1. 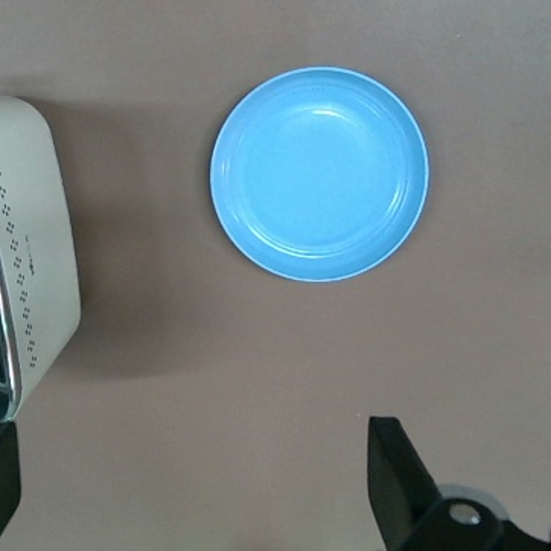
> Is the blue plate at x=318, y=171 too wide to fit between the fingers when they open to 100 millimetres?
Yes
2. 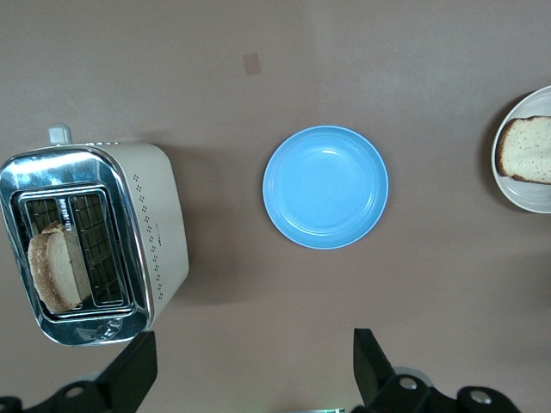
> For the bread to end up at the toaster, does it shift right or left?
Left
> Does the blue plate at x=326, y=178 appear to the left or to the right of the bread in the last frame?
Left
